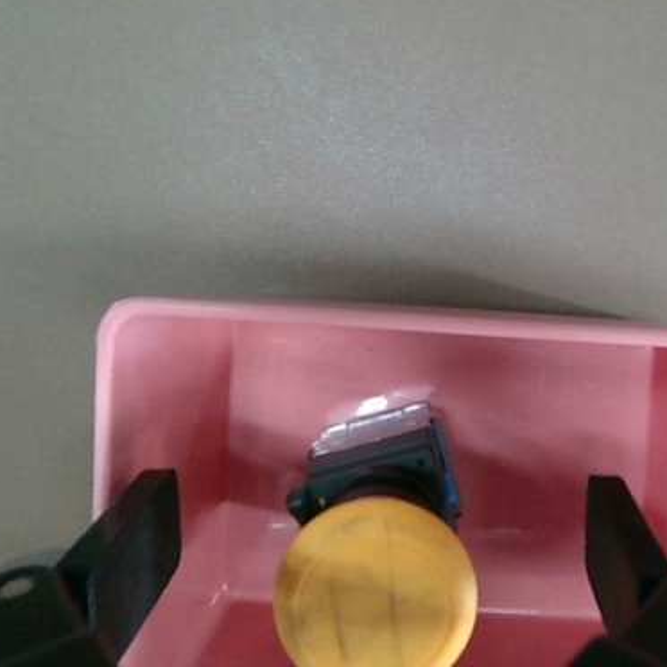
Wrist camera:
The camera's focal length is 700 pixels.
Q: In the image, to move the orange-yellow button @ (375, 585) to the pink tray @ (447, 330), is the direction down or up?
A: up
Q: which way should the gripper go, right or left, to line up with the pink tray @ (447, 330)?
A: right
